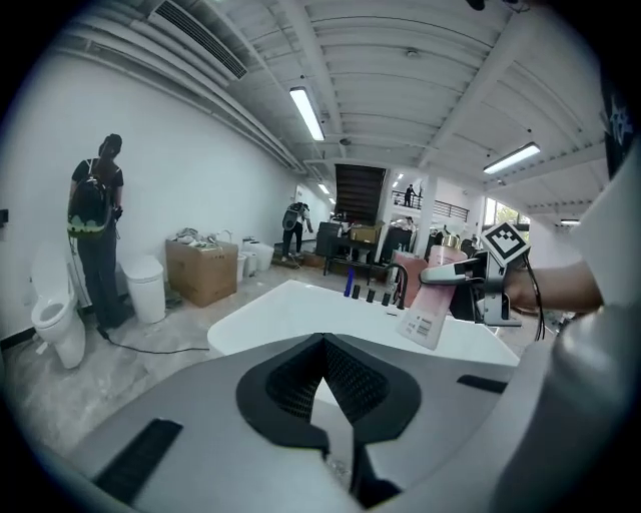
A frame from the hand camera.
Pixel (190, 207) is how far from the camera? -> About 174.3 cm.
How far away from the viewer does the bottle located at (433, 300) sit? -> About 21.5 cm.
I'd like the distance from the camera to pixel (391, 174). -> About 323.6 cm.
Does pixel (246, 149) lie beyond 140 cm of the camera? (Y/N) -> Y.
